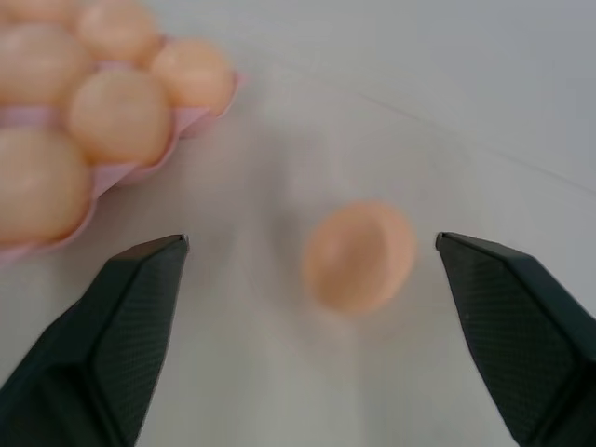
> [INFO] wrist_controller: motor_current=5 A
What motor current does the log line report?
The log line reports a motor current of 5 A.
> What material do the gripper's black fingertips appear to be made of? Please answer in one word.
Rubber
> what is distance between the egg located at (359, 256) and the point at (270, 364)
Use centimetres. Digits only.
5.1
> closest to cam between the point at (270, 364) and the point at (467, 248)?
point at (467, 248)
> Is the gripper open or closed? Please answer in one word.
Open
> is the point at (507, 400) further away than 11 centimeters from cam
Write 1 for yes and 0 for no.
0
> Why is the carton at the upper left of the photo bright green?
It is pink, not green.
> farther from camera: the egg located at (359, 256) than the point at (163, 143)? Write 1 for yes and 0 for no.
0
